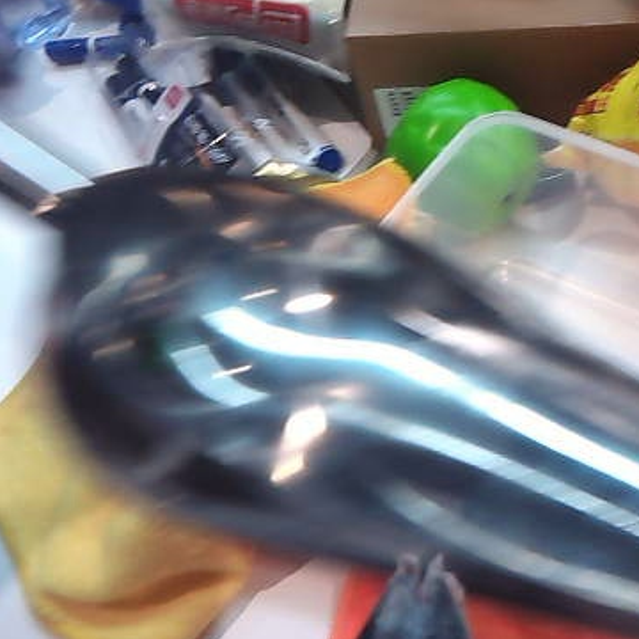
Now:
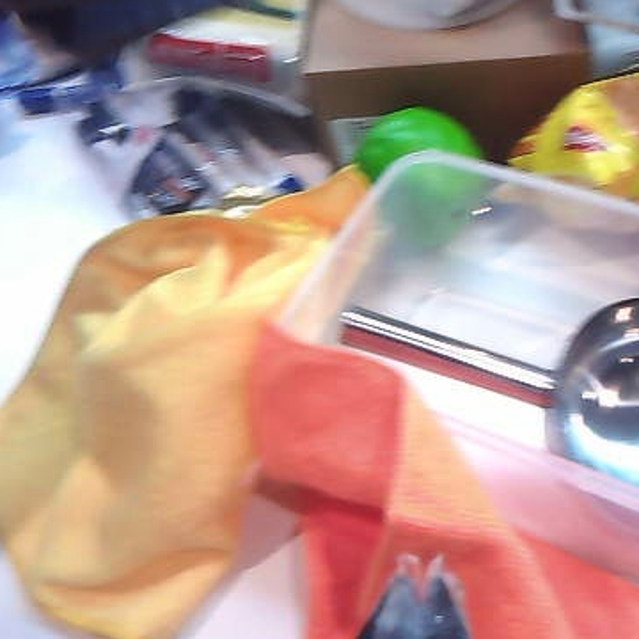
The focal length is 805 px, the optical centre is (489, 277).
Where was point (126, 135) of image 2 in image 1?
[157, 95]
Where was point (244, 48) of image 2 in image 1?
[282, 6]
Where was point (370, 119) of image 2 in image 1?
[415, 90]
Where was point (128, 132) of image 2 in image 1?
[159, 91]
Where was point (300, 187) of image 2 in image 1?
[340, 161]
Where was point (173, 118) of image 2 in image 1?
[206, 77]
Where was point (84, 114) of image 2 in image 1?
[113, 69]
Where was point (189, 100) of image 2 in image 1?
[223, 59]
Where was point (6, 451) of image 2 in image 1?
[12, 443]
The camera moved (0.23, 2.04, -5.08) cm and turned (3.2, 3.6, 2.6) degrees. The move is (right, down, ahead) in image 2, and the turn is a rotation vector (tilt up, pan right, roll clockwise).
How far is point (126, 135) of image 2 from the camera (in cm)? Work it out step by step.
In image 1: (157, 95)
Lens distortion: small
With the camera's turn undone = (157, 95) rotated by (-3.2, -3.6, -2.6) degrees = (93, 154)
Shift in x = 93 − 126 = -33 px
Pixels from centre = 93 − 489 = -396 px
Depth = (focal length × move right − pixels from centre × move ahead) ÷ shift = (805 × 0.23 − (-396) × (-5.08)) ÷ (-33) = (185.15 − 2011.68) ÷ (-33) = -1826.53 ÷ (-33) = 55.3 cm
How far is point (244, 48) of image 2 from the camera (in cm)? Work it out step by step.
In image 1: (282, 6)
Lens distortion: small
With the camera's turn undone = (282, 6) rotated by (-3.2, -3.6, -2.6) degrees = (220, 61)
Shift in x = 220 − 244 = -24 px
Pixels from centre = 220 − 489 = -269 px
Depth = (focal length × move right − pixels from centre × move ahead) ÷ shift = (805 × 0.23 − (-269) × (-5.08)) ÷ (-24) = (185.15 − 1366.52) ÷ (-24) = -1181.37 ÷ (-24) = 49.2 cm
